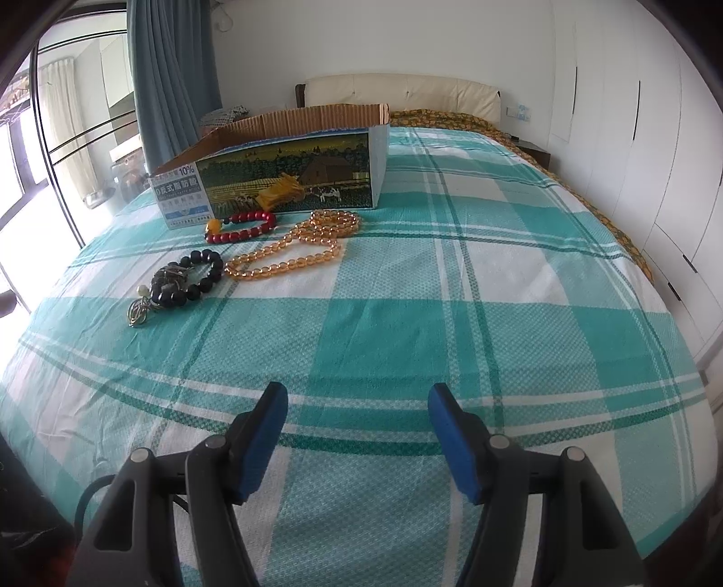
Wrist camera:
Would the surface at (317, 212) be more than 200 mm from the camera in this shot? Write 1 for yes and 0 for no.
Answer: 1
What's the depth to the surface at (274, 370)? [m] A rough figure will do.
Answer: 0.15 m
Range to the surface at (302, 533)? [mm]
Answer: 88 mm
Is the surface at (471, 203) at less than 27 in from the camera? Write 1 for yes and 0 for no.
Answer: 1
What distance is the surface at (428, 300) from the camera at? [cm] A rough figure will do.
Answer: 18 cm
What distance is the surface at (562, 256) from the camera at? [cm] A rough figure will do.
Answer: 20 cm
